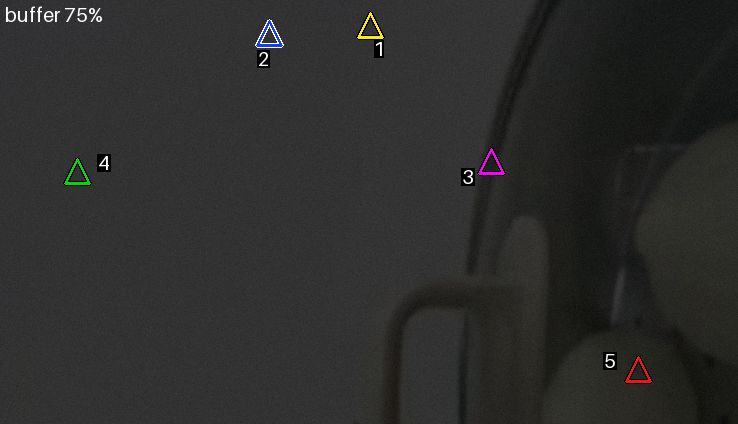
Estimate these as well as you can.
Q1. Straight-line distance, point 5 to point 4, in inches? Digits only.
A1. 15.9

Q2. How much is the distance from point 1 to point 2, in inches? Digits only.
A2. 3.0

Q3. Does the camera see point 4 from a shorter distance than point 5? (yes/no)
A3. no

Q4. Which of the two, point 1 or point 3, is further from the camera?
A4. point 1

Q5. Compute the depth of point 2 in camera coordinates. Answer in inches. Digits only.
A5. 20.5

